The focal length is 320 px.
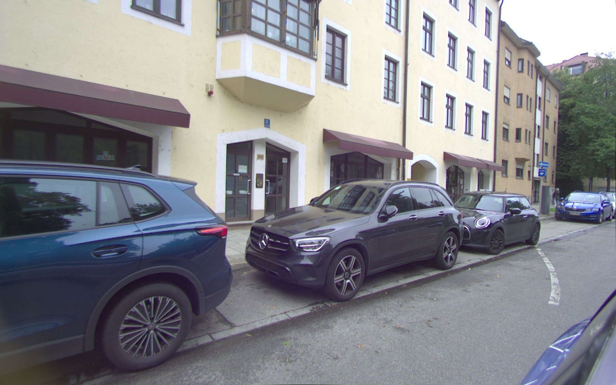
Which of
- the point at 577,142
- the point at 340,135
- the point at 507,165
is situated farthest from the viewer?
the point at 577,142

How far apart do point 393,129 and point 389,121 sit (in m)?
0.43

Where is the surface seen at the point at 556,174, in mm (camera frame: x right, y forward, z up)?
(29035, 36584, 1613)

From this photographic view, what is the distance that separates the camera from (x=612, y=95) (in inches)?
1483

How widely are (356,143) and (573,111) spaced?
45114mm

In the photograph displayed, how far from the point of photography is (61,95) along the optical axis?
574 centimetres

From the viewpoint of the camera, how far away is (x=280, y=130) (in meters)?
10.1

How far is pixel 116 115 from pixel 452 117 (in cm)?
1793

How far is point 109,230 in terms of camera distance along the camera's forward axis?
2.51 m

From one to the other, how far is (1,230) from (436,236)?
571 centimetres

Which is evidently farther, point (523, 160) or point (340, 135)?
point (523, 160)

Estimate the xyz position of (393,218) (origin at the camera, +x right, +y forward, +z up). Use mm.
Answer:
(1382, 4893, -430)

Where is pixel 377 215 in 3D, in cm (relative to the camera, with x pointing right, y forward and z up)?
(110, 474, -38)

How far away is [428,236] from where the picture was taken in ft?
18.0

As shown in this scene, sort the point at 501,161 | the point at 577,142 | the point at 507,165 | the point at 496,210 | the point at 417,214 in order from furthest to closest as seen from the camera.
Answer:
the point at 577,142 > the point at 507,165 > the point at 501,161 > the point at 496,210 > the point at 417,214

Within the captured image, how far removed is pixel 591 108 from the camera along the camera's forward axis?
33.1 meters

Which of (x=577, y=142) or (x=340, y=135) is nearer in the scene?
(x=340, y=135)

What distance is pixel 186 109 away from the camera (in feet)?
26.5

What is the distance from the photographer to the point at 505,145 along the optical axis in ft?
79.7

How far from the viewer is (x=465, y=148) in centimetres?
1948

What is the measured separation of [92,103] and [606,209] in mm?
20902

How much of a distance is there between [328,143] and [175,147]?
18.1ft
